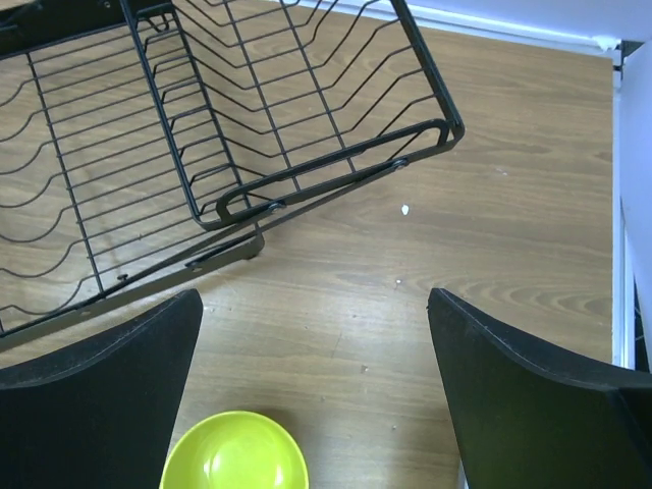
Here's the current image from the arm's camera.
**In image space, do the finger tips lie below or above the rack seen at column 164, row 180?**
below

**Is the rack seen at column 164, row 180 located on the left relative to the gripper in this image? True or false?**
true

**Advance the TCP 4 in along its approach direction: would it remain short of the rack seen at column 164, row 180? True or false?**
true

